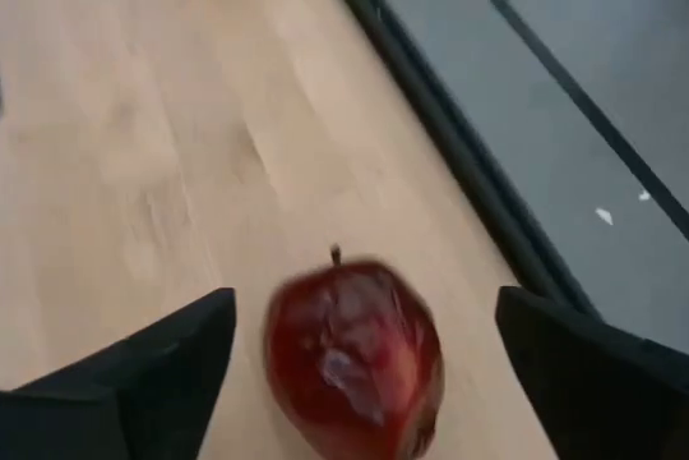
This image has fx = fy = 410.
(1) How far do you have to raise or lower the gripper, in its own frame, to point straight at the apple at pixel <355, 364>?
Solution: Down 39 millimeters.
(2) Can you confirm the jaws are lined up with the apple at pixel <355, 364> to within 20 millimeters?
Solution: Nope.
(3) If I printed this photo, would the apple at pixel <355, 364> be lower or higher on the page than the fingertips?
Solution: Lower.
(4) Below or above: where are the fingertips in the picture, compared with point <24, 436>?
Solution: Above.
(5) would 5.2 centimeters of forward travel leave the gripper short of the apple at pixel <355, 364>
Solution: Nope.
